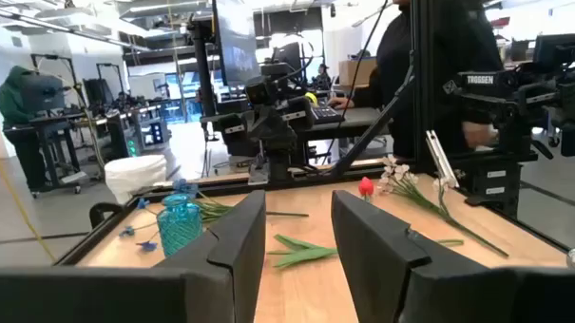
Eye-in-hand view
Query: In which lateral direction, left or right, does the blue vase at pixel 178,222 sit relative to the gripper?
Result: Left
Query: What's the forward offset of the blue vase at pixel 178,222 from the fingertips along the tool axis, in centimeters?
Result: About 22.3 centimeters
